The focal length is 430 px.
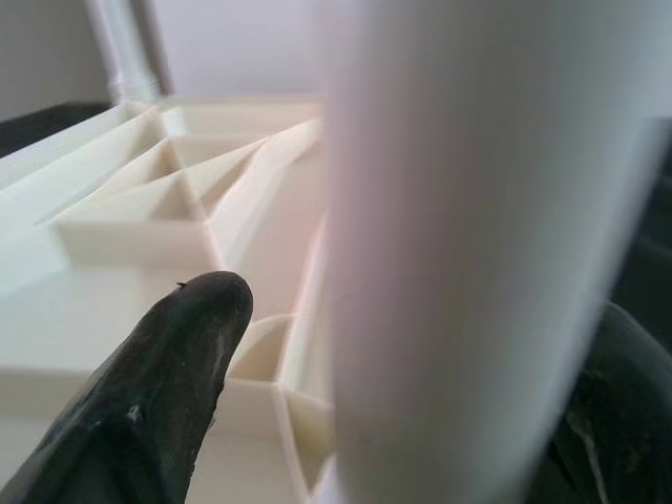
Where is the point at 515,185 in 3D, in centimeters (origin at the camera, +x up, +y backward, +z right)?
(0.8, -5.4, 2.3)

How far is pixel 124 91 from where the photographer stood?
43.9 centimetres

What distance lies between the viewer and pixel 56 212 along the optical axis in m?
0.23

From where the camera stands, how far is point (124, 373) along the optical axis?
6.1cm

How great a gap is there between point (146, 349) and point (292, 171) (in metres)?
0.24

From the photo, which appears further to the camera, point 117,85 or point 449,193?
point 117,85

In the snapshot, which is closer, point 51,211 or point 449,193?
point 449,193

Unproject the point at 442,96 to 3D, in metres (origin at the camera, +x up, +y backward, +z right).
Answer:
(0.019, -0.054, 0.013)

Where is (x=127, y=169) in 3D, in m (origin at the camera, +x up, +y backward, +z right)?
(0.051, -0.282, -0.140)

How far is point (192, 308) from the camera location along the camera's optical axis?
0.07 metres

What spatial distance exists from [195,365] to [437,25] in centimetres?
6.1

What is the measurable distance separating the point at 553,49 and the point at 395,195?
1.03 inches

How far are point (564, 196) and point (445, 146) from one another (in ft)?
0.09

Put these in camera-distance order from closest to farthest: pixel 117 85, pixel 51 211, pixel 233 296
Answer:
pixel 233 296
pixel 51 211
pixel 117 85

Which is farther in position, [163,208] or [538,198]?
[163,208]

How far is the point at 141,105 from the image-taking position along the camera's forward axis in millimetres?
441

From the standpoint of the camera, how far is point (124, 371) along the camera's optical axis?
6.1 cm

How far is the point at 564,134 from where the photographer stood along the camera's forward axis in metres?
0.06

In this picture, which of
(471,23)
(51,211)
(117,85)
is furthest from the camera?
(117,85)

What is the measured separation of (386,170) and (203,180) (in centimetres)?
22.8

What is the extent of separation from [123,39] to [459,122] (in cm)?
50.2

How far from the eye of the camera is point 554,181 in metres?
0.06

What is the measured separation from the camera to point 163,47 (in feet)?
1.71
